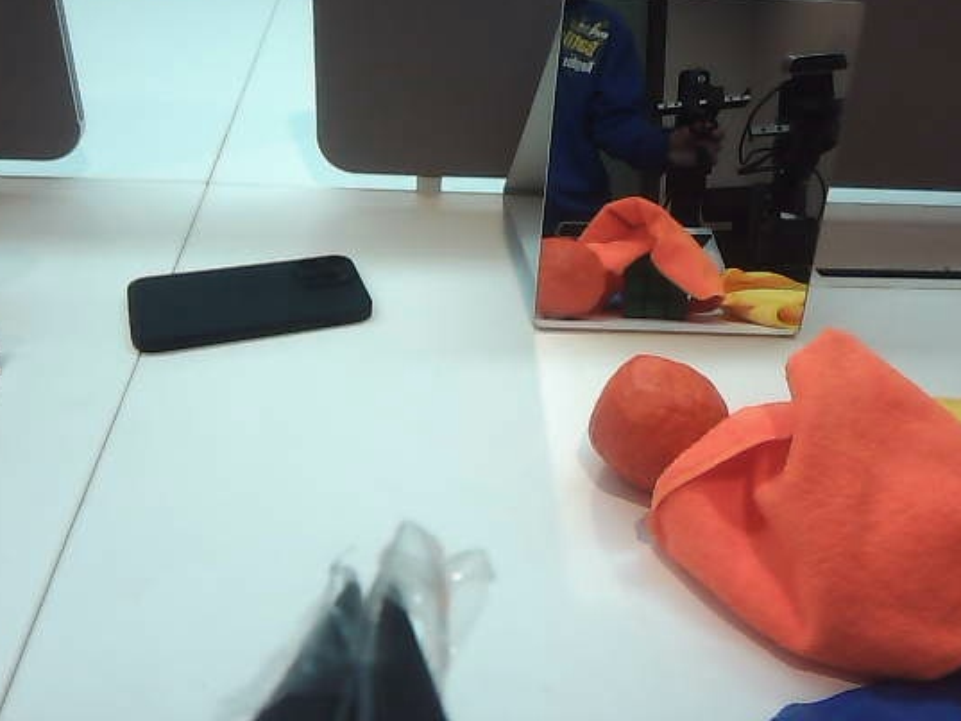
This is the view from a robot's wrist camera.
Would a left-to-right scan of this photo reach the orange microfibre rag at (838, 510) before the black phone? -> no
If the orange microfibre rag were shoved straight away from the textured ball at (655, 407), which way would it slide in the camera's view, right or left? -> right
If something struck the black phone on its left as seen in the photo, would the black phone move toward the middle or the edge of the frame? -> the middle
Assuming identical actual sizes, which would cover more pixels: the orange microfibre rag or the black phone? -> the orange microfibre rag
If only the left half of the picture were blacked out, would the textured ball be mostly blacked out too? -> no
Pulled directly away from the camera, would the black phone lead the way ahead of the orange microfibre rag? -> yes
